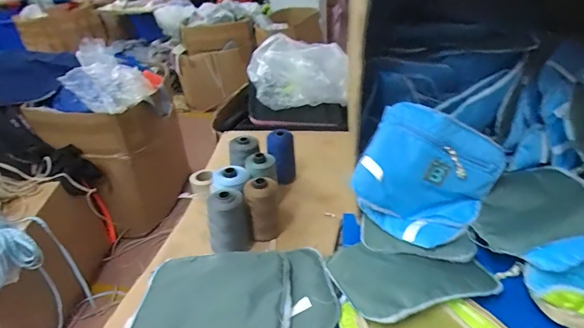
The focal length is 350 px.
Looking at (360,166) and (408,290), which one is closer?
(408,290)

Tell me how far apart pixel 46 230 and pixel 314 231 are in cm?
97.7

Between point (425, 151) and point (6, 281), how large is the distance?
119.5 cm

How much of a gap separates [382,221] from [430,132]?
167mm

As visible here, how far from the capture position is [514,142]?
64.0 cm

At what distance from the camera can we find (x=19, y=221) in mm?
1105

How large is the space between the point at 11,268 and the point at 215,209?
2.814 ft

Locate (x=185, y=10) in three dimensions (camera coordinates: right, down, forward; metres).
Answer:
(-0.766, -1.106, 2.531)

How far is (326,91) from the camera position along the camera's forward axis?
107.7 centimetres

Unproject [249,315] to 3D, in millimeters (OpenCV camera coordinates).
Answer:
(-61, 215, 500)

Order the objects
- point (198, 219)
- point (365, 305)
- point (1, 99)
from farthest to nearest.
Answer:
point (1, 99), point (198, 219), point (365, 305)

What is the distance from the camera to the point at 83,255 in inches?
58.50

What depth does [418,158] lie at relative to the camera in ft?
1.78

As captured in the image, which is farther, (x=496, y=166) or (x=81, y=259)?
(x=81, y=259)

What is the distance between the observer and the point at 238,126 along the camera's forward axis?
109.6 centimetres

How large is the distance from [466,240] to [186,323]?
435 mm

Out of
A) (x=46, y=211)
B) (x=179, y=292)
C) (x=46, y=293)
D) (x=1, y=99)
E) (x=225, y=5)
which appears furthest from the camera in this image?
(x=225, y=5)

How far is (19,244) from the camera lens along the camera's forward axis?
105.8cm

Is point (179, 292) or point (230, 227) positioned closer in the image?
point (179, 292)

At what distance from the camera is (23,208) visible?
117.1 cm

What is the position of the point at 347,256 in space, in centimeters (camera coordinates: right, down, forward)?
(9.2, 15.3, 58.1)

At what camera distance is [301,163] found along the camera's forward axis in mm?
854

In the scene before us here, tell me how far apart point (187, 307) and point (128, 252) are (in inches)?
49.73
